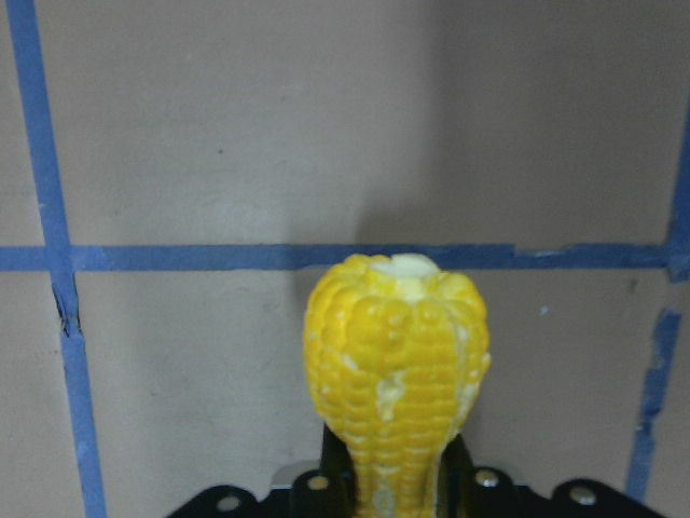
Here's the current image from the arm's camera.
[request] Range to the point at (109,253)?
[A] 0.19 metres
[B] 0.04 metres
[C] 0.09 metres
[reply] A
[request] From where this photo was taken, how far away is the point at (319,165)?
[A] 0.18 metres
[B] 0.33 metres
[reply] A
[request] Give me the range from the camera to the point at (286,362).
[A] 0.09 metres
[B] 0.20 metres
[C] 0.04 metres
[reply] B
